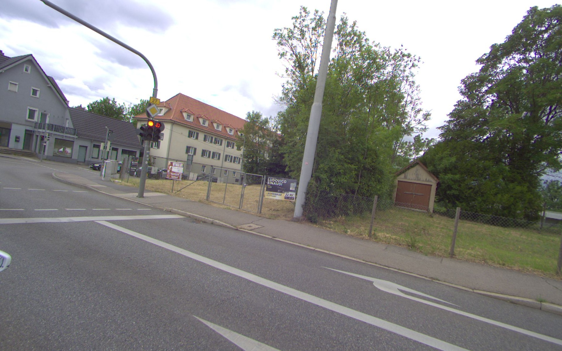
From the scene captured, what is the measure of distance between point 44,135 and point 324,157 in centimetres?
3946

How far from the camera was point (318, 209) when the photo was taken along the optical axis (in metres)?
11.1

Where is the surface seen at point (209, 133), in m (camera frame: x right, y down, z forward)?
(-14.32, -9.38, 56.56)

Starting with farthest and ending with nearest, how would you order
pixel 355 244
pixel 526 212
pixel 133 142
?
pixel 133 142
pixel 526 212
pixel 355 244

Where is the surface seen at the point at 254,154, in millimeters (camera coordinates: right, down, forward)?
(-4440, -4438, 45906)

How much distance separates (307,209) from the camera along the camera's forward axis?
34.0ft

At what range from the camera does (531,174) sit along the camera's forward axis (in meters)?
20.9

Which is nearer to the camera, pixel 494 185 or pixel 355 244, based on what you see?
pixel 355 244

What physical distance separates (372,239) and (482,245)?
15.2 feet

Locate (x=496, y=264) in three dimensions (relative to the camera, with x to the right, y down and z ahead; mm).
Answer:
(5485, 2004, 7379)

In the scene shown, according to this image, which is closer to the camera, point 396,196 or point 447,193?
point 447,193

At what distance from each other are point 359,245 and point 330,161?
3969 mm

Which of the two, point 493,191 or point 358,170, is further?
point 493,191

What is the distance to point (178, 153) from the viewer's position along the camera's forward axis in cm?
5135

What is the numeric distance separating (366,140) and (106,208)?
408 inches

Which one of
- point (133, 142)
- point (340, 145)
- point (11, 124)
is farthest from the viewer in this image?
point (133, 142)

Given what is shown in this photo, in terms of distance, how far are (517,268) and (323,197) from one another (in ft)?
19.5

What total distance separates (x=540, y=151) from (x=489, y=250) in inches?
660

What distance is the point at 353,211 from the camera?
1347 cm

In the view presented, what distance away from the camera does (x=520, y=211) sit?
2103cm

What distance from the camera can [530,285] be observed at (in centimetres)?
606

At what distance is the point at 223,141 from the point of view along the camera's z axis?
60608 mm

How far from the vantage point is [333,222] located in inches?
426
